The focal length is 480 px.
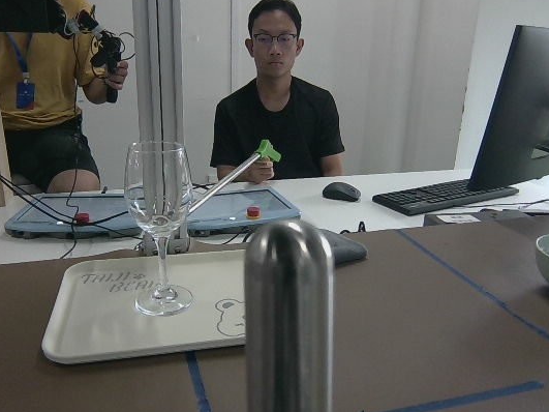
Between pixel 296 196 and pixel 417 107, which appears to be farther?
pixel 417 107

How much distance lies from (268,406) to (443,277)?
2.032ft

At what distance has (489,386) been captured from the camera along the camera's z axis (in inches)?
18.49

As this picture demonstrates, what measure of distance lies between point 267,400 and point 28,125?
1727 mm

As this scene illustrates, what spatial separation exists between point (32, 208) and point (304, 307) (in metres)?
1.177

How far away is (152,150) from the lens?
22.08 inches

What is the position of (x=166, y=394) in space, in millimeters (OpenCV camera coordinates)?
(-99, 173, 438)

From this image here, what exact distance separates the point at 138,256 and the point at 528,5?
7.459ft

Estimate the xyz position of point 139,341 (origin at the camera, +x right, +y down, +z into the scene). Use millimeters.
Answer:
(-146, 145, 513)

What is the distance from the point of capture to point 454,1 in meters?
2.261

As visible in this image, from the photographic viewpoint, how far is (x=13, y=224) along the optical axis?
1043mm

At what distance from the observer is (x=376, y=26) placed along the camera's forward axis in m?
2.738

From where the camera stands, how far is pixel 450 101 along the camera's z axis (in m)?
2.360

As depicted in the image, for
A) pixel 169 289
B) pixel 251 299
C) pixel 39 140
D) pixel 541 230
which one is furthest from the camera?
pixel 39 140

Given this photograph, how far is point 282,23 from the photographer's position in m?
1.628

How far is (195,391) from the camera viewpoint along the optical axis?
444 millimetres

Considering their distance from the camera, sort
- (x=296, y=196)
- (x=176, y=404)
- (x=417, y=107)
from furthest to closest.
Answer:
(x=417, y=107) → (x=296, y=196) → (x=176, y=404)

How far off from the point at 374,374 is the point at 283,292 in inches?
16.04

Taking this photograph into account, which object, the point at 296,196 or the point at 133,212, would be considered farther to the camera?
the point at 296,196

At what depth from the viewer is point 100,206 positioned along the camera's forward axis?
1.168m

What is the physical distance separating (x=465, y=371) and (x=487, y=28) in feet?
6.916

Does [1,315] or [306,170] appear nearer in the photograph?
[1,315]

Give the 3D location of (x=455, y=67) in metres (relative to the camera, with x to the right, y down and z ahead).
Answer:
(0.853, -0.652, 2.304)
